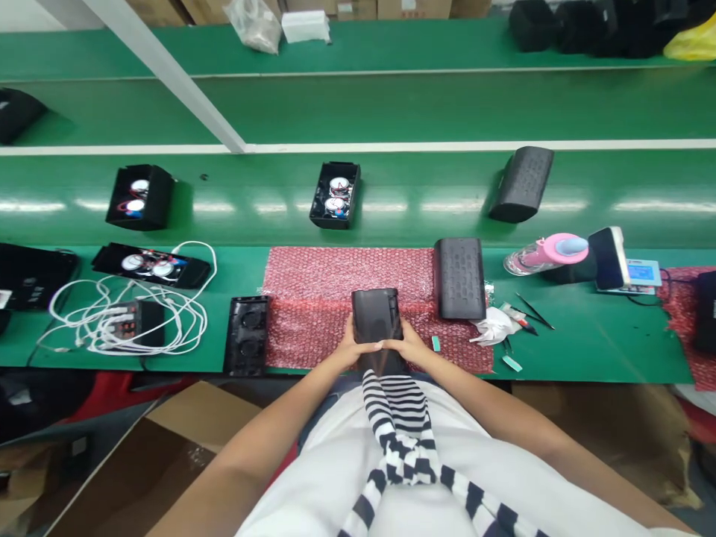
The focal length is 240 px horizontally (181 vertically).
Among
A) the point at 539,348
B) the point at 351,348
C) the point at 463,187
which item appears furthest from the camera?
the point at 463,187

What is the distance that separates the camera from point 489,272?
1.827 feet

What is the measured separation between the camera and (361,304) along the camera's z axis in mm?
459

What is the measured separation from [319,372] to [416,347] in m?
0.175

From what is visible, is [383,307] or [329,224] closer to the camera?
[383,307]

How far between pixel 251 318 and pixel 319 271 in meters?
0.214

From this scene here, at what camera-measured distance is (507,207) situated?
528 millimetres

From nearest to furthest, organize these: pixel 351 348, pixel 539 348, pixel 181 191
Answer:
pixel 351 348, pixel 539 348, pixel 181 191

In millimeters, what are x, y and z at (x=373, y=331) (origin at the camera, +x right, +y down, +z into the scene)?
(30, 158, 439)

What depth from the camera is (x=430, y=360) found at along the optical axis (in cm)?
38.4

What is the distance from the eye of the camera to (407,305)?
54.2 cm

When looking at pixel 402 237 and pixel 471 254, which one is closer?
pixel 471 254

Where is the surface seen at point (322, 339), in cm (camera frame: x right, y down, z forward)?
(-8.0, 22.0, 55.5)

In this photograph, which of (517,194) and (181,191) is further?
(181,191)

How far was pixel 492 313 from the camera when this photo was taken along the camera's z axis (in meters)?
0.480

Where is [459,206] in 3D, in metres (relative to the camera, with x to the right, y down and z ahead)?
(0.279, -0.227, 0.622)

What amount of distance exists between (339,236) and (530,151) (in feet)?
1.806

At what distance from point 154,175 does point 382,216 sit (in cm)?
62.2

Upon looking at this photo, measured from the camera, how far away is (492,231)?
1.964 ft

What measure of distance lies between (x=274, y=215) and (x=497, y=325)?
26.31 inches

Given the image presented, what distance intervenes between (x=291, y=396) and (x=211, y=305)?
1.275 ft

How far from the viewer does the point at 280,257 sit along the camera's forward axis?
626 millimetres

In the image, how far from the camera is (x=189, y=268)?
0.585 m
